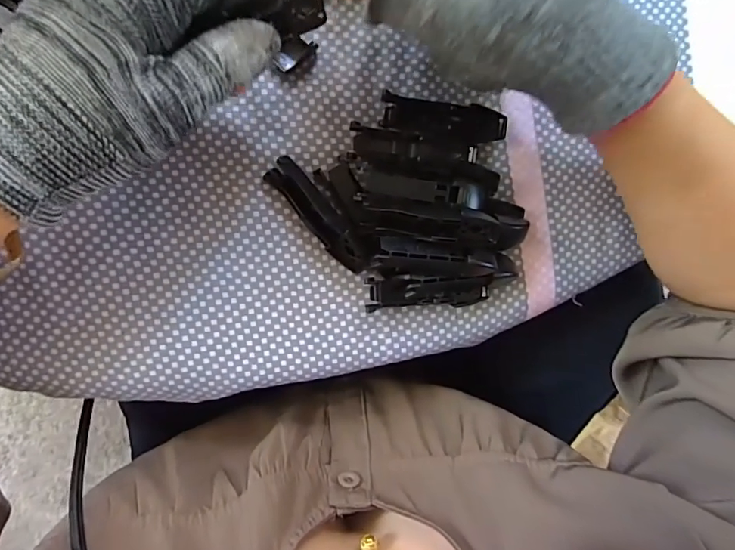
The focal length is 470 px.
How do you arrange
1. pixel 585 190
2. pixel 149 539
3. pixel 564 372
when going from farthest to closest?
pixel 564 372 > pixel 585 190 > pixel 149 539

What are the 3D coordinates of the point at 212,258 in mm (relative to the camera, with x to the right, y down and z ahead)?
(-81, -9, 245)

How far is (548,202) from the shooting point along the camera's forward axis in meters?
0.274

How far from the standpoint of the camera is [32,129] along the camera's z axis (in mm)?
150

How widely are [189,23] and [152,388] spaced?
0.581 feet

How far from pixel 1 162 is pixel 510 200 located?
23.2 centimetres

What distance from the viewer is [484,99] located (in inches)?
10.37

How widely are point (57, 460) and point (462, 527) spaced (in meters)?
1.083

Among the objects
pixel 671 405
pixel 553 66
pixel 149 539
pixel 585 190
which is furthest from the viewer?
pixel 585 190

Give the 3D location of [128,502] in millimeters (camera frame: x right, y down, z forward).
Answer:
(-118, 113, 235)

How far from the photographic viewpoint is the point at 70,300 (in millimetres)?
234

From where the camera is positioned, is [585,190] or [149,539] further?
[585,190]

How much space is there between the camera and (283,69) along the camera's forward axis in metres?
0.239

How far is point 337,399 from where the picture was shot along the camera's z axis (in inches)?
12.50

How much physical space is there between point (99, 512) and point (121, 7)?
0.708 feet

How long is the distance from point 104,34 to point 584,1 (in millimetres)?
165

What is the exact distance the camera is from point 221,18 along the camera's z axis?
181 millimetres

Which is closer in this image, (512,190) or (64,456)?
(512,190)

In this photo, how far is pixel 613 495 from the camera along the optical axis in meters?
0.219

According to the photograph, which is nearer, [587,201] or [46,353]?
[46,353]

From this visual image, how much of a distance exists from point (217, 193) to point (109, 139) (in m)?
0.084

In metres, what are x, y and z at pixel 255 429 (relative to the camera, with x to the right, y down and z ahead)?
(-0.074, 0.102, 0.313)

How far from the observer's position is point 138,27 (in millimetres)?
158
